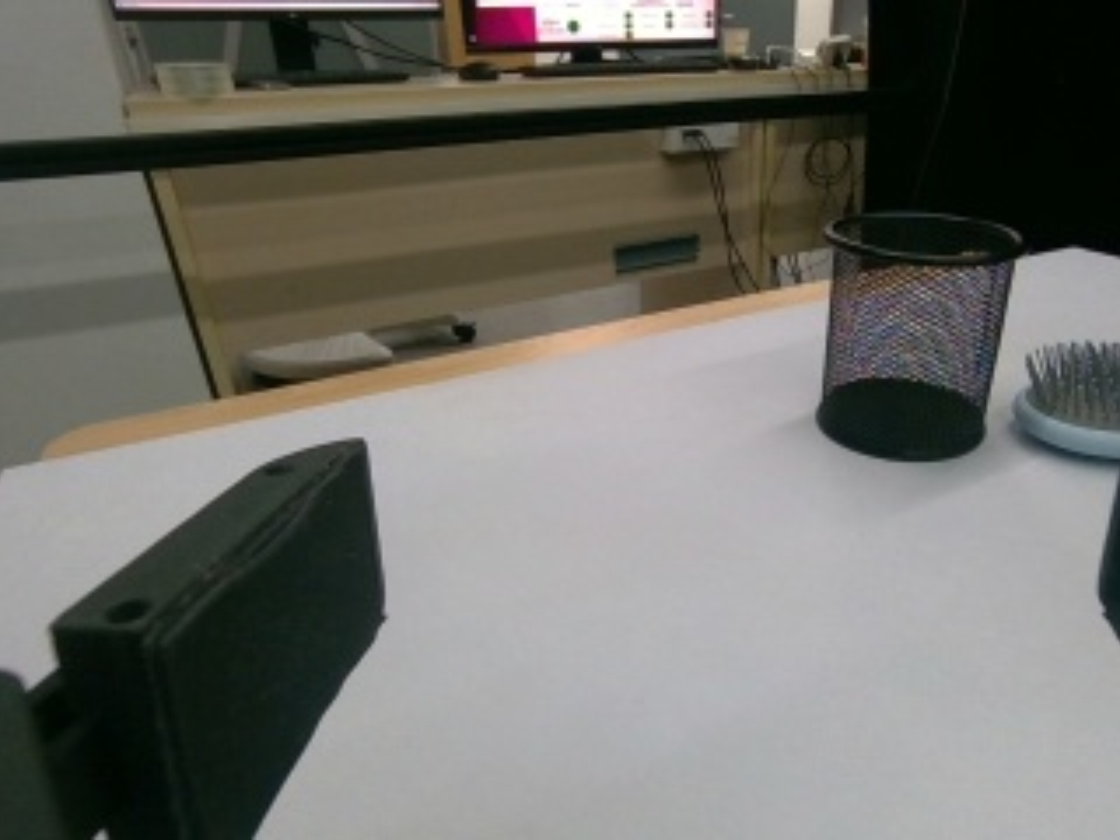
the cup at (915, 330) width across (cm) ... 7.5
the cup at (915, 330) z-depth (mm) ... 328
